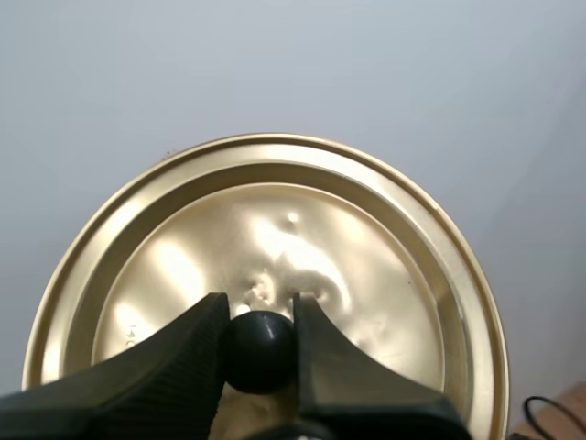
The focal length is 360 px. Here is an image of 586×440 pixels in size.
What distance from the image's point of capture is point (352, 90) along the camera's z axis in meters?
0.41

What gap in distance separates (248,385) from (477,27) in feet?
1.66

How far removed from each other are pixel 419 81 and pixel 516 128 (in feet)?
0.56

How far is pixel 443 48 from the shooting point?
1.431 feet

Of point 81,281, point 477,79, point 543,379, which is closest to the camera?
point 81,281

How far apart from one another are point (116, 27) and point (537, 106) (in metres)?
0.54

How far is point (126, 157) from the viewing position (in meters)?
0.37

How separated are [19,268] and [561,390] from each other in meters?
0.85

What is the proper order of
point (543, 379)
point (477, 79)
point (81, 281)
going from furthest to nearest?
point (543, 379)
point (477, 79)
point (81, 281)

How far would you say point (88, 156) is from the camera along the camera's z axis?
35.6 centimetres

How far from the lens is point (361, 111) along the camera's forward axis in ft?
1.38

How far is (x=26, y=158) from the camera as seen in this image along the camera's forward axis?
33.7 cm

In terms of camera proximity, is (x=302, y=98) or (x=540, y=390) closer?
(x=302, y=98)

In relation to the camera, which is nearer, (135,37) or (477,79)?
(135,37)

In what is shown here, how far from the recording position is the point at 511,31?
46.2cm

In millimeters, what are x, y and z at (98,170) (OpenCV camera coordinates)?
(-208, -51, 365)

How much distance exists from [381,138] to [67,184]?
1.139ft

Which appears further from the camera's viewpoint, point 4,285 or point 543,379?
point 543,379

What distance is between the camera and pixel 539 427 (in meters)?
0.60

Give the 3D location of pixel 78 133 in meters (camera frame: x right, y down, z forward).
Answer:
(-0.218, -0.084, 0.347)

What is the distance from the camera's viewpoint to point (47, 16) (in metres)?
0.32

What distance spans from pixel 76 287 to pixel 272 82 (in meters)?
0.32

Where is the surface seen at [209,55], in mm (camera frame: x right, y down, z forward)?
(-95, -172, 372)
